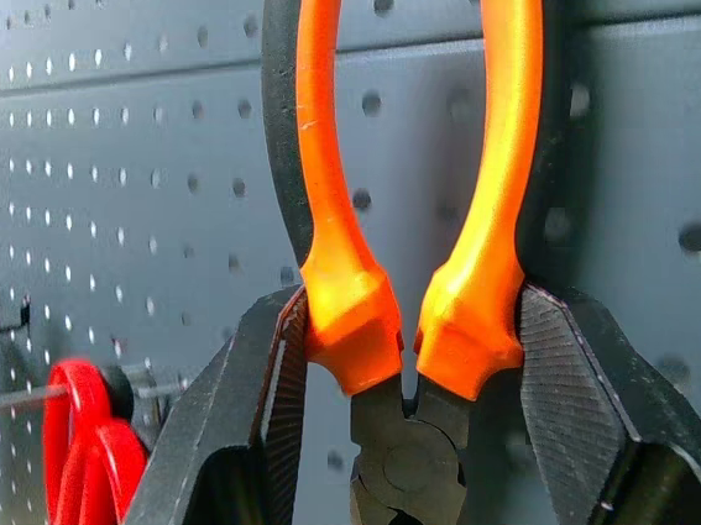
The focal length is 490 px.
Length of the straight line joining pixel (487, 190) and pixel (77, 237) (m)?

Around 0.209 meters

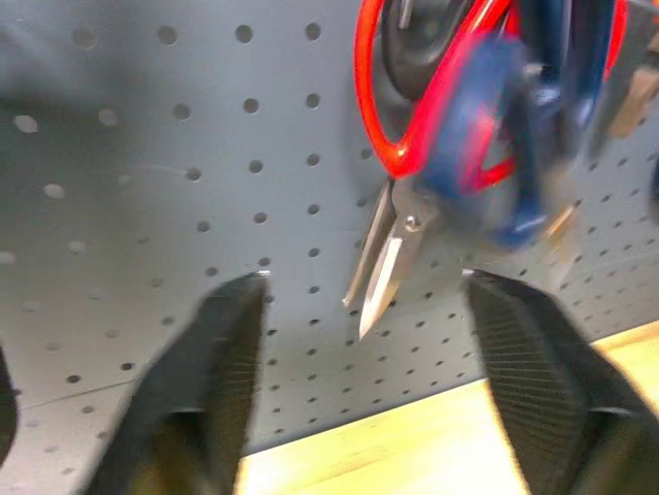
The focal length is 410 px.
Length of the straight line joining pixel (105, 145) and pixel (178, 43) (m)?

Around 0.046 meters

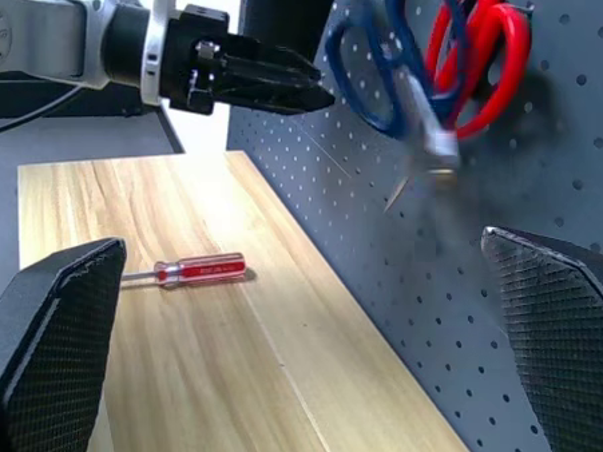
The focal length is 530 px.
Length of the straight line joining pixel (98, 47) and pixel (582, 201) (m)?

Around 0.279 meters

